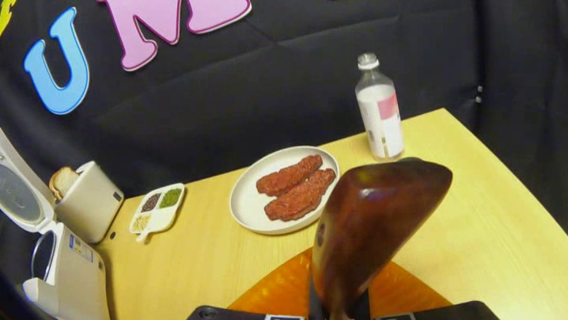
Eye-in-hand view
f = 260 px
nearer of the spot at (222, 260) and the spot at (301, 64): The spot at (222, 260).
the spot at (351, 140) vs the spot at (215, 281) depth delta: 6.4in.
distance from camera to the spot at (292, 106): 24.0in.
